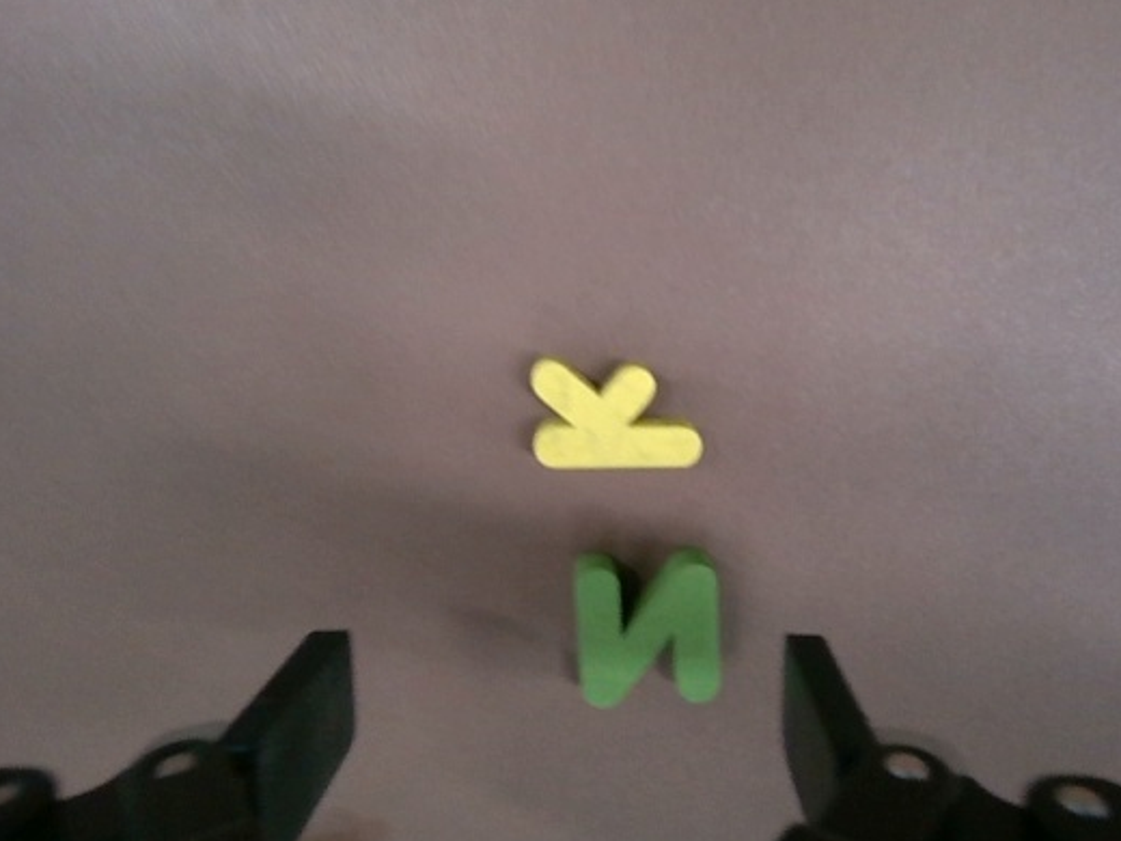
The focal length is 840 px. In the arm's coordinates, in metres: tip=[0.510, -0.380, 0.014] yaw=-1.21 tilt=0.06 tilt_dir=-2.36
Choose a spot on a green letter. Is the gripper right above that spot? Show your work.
Green letter: at (677, 611)
Going straight down, the gripper lands at: (568, 660)
Gap right in the picture ≈ 0.023 m
Gap up in the picture ≈ 0.010 m
Picture right, in the arm's axes = (cos(yaw), sin(yaw)) = (cos(-1.21), sin(-1.21)) = (0.353, -0.936)
Picture up, in the arm's axes = (-sin(yaw), cos(yaw)) = (0.936, 0.353)
Move = gap right * picture right + gap up * picture up = 0.023 * (0.353, -0.936) + 0.010 * (0.936, 0.353) = (0.017, -0.018) m
Target = tip + move = (0.510, -0.380) + (0.017, -0.018) = (0.527, -0.398) m
Length of the move = sqrt(0.017^2 + (-0.018)^2) = 0.025 m
Lined up (within 0.02 m)? 0.025 >= 0.02, so no
